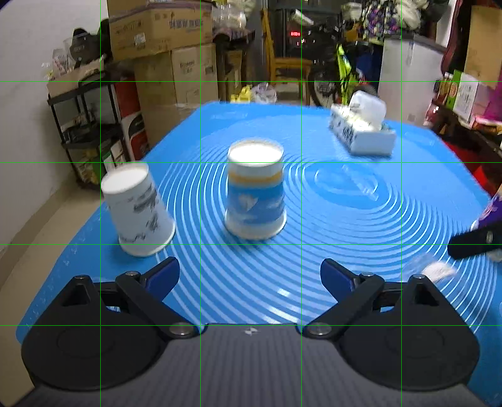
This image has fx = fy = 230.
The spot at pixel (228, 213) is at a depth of 9.4 in.
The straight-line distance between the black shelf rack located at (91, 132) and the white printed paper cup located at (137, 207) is 34.6 in.
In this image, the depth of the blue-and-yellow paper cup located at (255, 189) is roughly 8.0 in.
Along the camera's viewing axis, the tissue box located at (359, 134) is 13.6 in out.
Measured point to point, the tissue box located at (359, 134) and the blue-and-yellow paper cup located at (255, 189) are 9.7 in apart.
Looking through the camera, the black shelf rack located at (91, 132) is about 30.7 in away.
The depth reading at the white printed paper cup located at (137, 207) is 7.4 in.
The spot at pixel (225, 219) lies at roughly 9.7 in from the camera.
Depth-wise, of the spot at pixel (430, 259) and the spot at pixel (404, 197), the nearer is the spot at pixel (430, 259).
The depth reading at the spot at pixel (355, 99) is 14.8 in.
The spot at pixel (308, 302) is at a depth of 7.1 in.
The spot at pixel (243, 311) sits 6.9 in from the camera.
